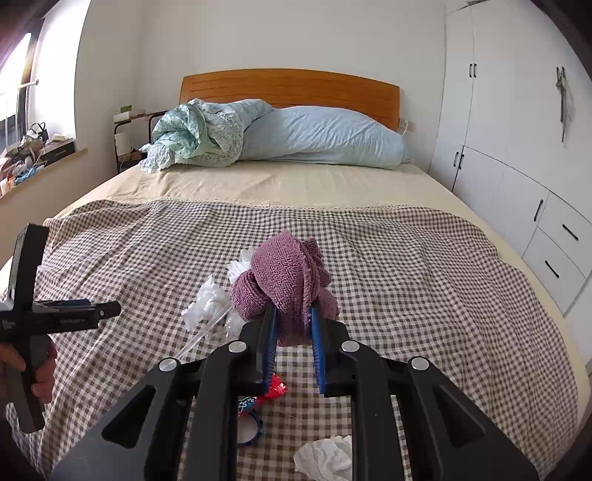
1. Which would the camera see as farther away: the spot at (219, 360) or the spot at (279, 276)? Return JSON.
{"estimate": "spot at (279, 276)"}
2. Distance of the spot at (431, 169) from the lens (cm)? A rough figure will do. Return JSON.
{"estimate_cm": 171}
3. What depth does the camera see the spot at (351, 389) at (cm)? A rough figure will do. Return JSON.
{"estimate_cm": 6}
